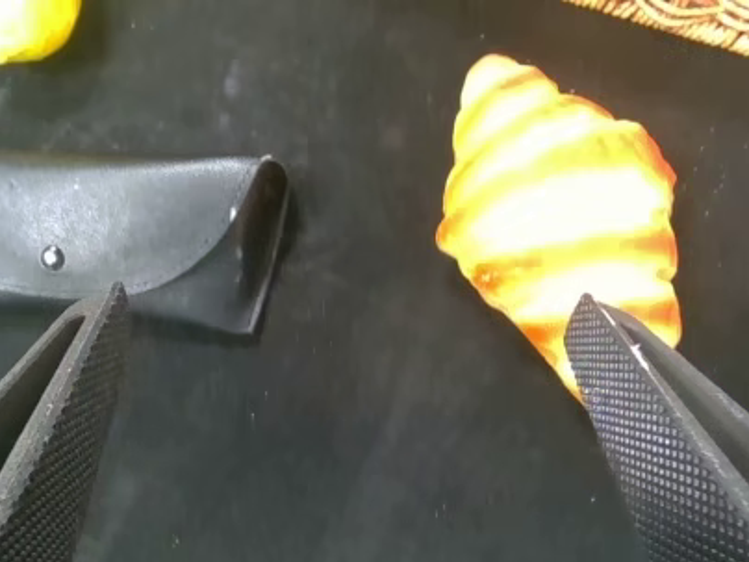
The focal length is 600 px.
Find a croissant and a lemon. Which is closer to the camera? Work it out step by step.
Croissant: pixel (557, 232), depth ~ 20.3 cm
Lemon: pixel (13, 28), depth ~ 26.5 cm
Compare the depths: 20.3 < 26.5
Closer: croissant
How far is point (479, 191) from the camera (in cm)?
21.5
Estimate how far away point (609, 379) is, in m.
0.109
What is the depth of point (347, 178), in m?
0.264
